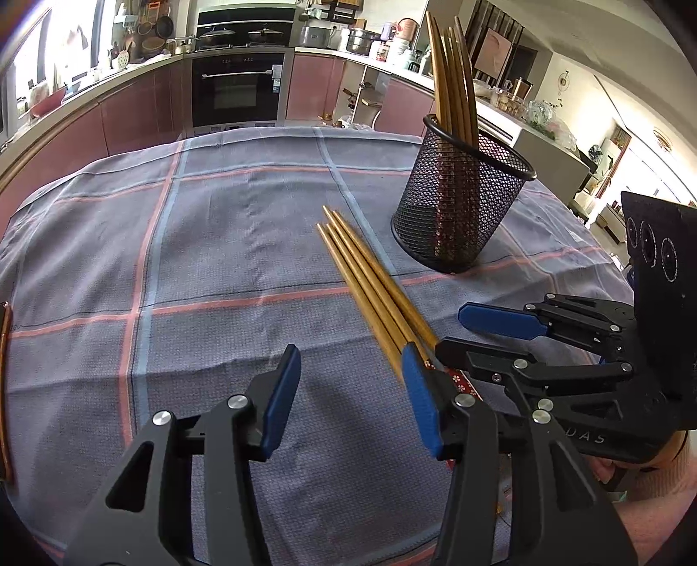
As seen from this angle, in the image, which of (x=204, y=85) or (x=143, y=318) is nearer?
(x=143, y=318)

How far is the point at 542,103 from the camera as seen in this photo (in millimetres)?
712

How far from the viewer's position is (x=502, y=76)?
8.101 ft

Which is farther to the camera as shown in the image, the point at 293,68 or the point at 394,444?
the point at 293,68

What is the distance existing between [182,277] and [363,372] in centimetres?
12.3

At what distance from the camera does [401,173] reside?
288 mm

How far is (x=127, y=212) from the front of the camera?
168mm

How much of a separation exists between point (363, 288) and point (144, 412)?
0.480 feet

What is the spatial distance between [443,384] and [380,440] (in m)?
0.05

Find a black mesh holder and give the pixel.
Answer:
(461,204)

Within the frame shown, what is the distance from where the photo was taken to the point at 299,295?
6.19 inches

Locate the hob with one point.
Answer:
[244, 37]

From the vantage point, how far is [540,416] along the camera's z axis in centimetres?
6.2

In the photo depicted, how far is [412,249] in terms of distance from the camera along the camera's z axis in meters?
0.20

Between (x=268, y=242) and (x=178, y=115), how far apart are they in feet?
7.37

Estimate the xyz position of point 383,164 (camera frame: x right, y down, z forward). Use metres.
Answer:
(0.039, -0.137, 0.293)

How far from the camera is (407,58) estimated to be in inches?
40.26

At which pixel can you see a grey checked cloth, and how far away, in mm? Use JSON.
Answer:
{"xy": [217, 261], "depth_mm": 159}

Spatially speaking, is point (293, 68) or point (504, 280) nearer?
point (504, 280)

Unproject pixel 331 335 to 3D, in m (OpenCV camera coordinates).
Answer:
(-0.010, 0.029, 0.145)
